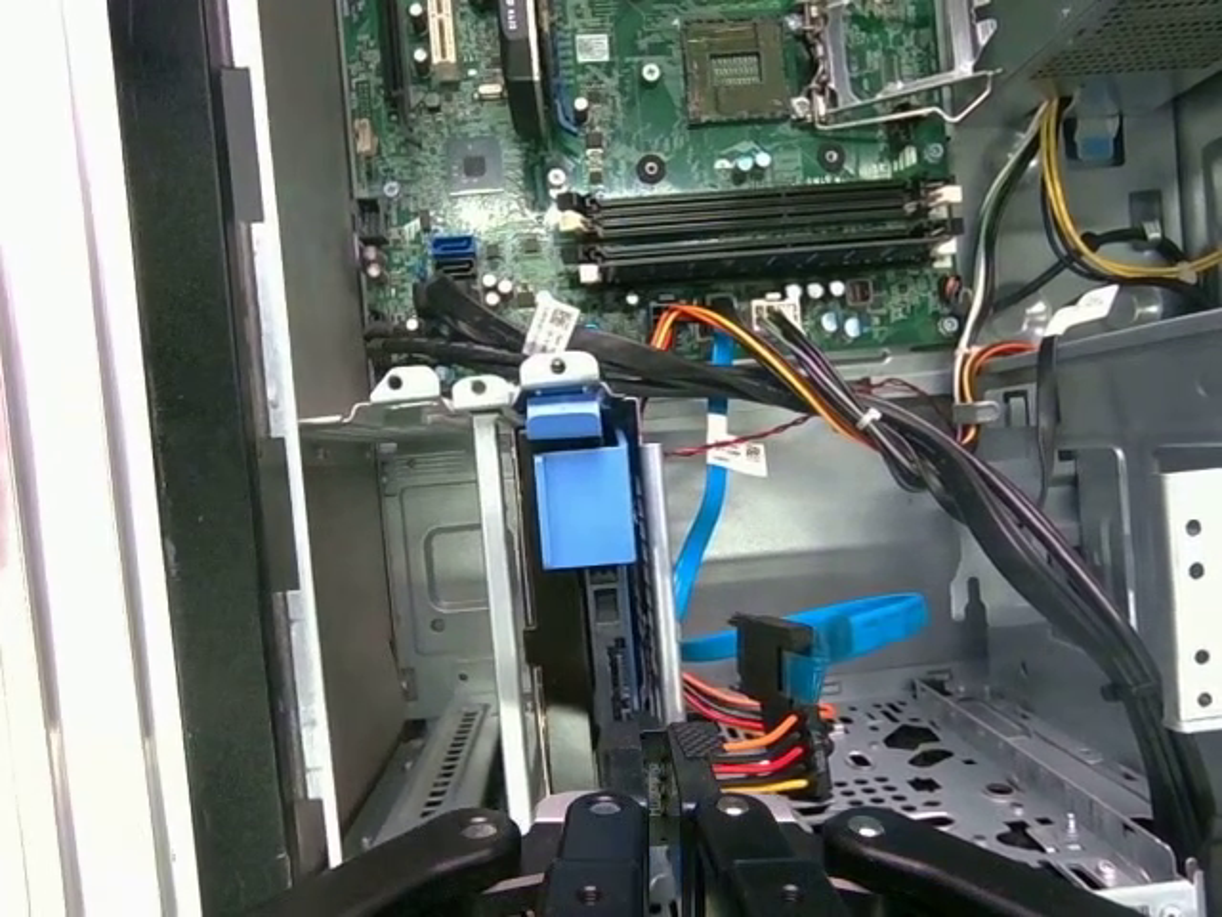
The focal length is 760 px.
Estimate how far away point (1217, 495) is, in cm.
17.1
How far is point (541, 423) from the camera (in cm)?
16.5
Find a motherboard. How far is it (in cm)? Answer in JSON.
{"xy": [621, 157], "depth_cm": 30.7}
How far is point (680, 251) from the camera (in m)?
0.29
